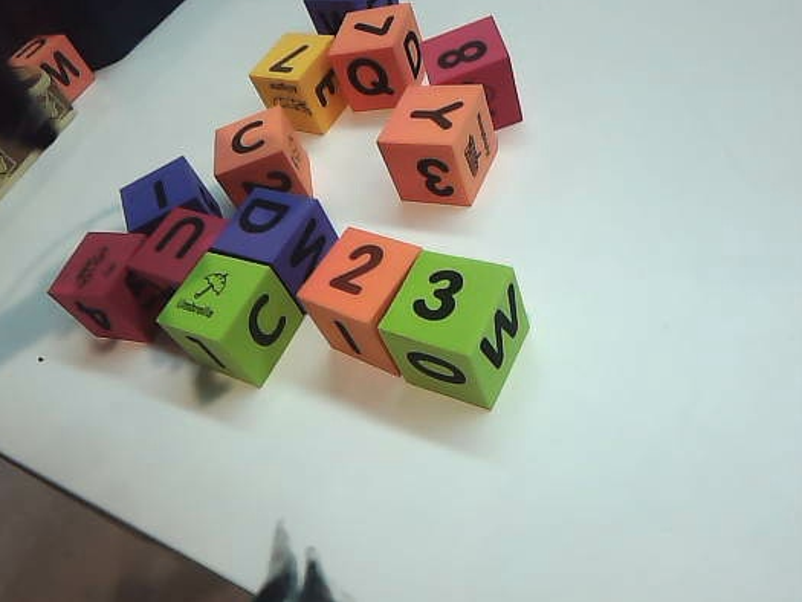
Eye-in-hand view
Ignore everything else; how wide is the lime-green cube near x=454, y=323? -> 6.7 cm
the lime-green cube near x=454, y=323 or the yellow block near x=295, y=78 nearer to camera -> the lime-green cube
